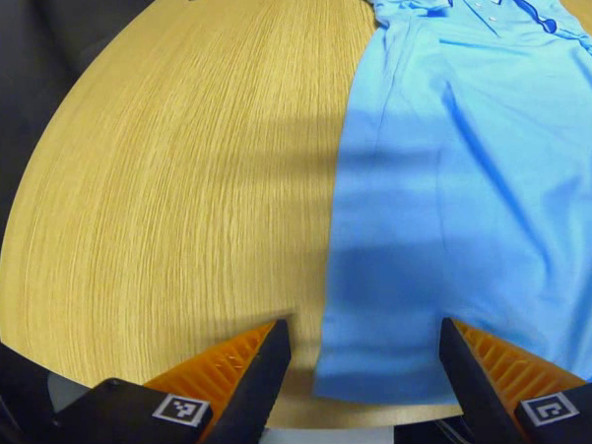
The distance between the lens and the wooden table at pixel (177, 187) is 0.222m.
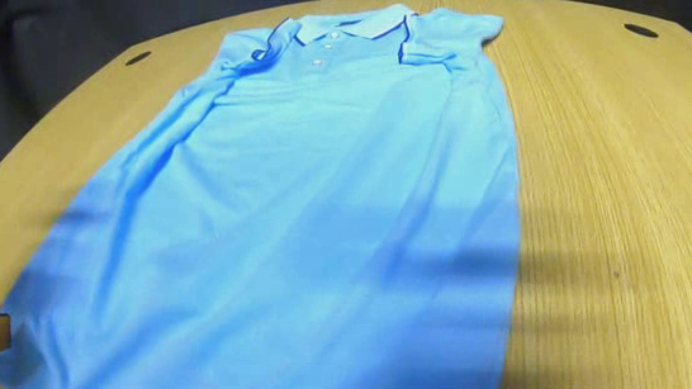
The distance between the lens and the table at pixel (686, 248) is 0.168m.
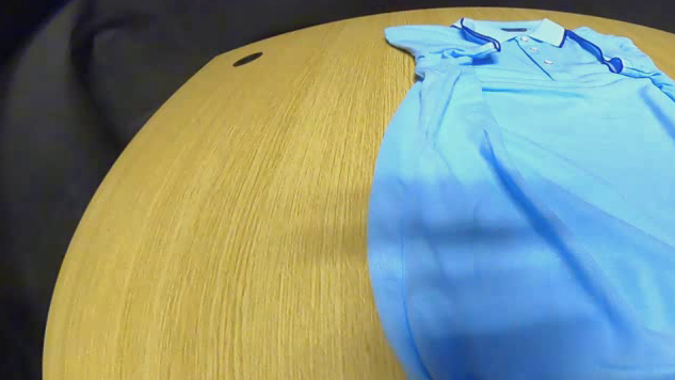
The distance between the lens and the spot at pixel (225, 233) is 0.246m.
